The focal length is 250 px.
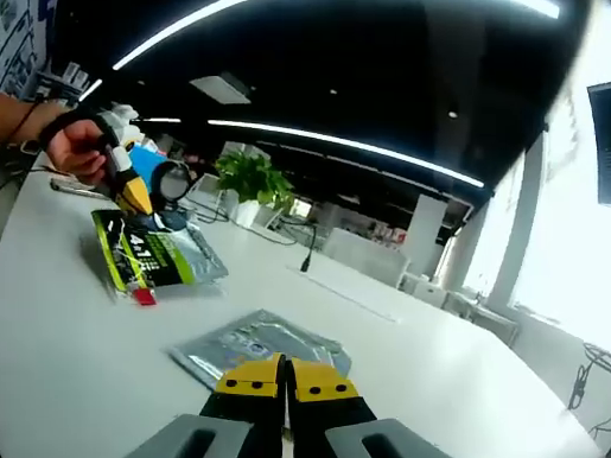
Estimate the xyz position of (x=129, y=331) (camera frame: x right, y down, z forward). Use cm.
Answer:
(-12.5, 7.3, 13.6)

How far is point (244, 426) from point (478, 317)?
1.683 metres

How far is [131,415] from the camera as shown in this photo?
0.074m

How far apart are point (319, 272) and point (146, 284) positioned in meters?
0.549

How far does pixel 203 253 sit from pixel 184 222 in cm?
5.4

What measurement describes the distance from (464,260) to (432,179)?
1664 mm

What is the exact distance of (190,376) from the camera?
0.128m

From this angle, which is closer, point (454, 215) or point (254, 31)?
point (254, 31)

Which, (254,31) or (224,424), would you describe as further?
(254,31)

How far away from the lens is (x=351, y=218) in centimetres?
514.1

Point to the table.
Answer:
[57, 347]

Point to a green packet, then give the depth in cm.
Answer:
(154, 254), 23.0 cm

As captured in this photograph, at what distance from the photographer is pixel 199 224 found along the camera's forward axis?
0.664 m

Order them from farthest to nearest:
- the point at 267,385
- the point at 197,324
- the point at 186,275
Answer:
the point at 186,275
the point at 197,324
the point at 267,385

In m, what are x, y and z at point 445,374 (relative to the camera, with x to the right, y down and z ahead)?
(0.198, 0.201, 0.267)

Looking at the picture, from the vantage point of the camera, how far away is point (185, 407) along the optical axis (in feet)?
0.330

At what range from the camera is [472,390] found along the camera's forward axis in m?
0.226

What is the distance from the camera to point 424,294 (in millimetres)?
2709

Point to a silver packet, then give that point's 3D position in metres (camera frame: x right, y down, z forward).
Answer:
(259, 347), at (-0.039, 0.101, 0.196)

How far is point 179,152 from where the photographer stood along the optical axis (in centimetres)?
513.2
